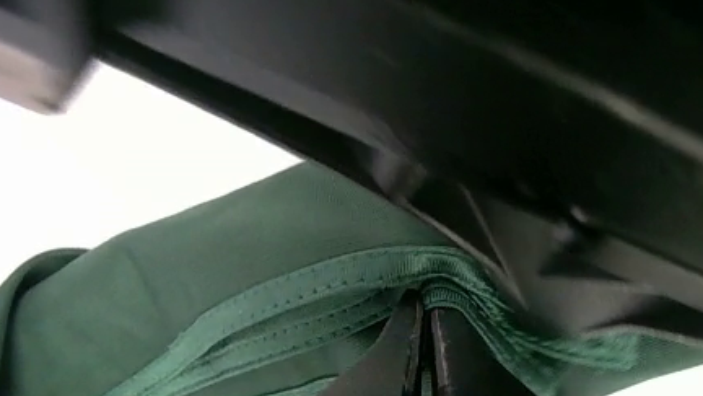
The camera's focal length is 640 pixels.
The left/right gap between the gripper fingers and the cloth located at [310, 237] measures three centimetres left.
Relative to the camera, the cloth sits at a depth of fifteen centimetres.
